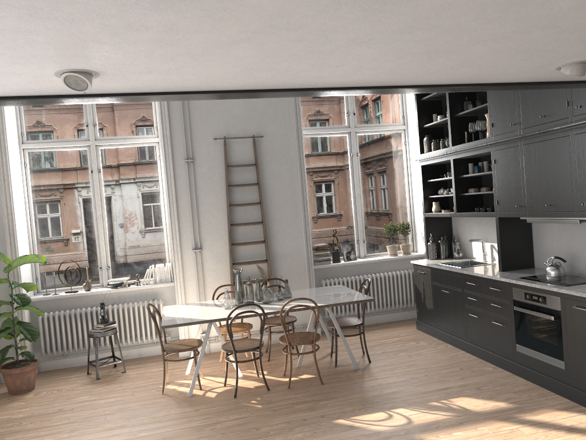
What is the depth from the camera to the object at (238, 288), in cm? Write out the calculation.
Edges: (237, 268), (240, 304)
True span across the line of sight ≈ 40.2 cm
Span in the image = √((240 − 237)² + (304 − 268)²) = 36 px
Focal length ≈ 510 px
Distance from the camera = focal length × true span / span in the image = 510 × 40.2 / 36 = 569.5 cm
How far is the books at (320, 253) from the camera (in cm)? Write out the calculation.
Edges: (312, 253), (330, 252)
True span across the line of sight ≈ 25.7 cm
Span in the image = √((330 − 312)² + (253 − 252)²) = 18 px
Distance from the camera = focal length × true span / span in the image = 510 × 25.7 / 18 = 728.2 cm
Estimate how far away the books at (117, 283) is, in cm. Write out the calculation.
Edges: (107, 284), (127, 282)
True span across the line of sight ≈ 27.1 cm
Span in the image = √((127 − 107)² + (284 − 282)²) = 20 px
Distance from the camera = focal length × true span / span in the image = 510 × 27.1 / 20 = 691.0 cm
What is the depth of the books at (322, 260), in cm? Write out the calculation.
Edges: (313, 260), (331, 259)
True span across the line of sight ≈ 25.0 cm
Span in the image = √((331 − 313)² + (260 − 259)²) = 18 px
Distance from the camera = focal length × true span / span in the image = 510 × 25.0 / 18 = 708.3 cm
